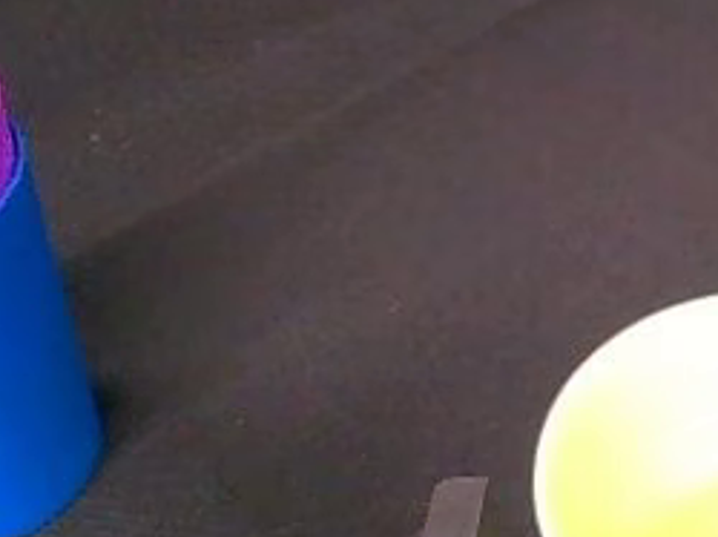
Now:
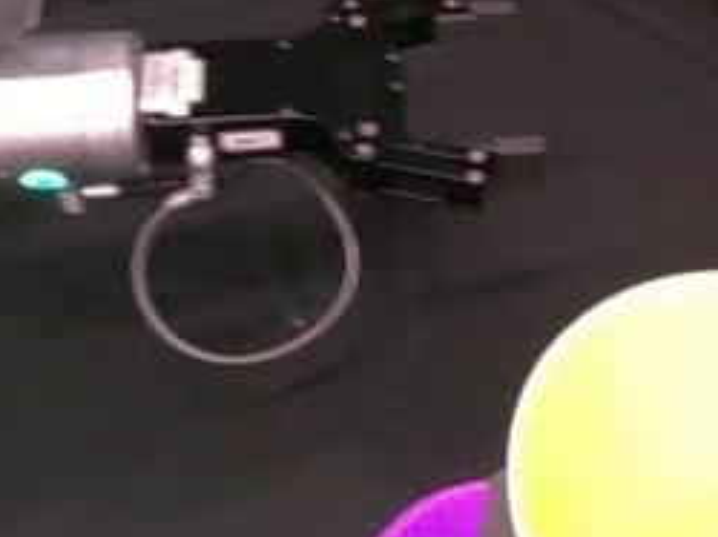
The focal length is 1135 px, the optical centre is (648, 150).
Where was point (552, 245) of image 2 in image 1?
out of view
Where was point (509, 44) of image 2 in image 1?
out of view
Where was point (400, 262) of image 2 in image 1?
out of view
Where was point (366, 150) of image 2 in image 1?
out of view
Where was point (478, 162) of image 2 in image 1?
out of view
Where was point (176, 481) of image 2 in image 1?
out of view
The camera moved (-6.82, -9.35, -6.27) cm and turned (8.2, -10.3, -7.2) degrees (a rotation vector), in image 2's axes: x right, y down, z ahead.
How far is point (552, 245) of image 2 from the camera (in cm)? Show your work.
Match in image 1: out of view, so can't triangulate
Depth ≈ 55.4 cm
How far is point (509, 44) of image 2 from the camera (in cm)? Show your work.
Match in image 1: out of view, so can't triangulate
Depth ≈ 74.3 cm
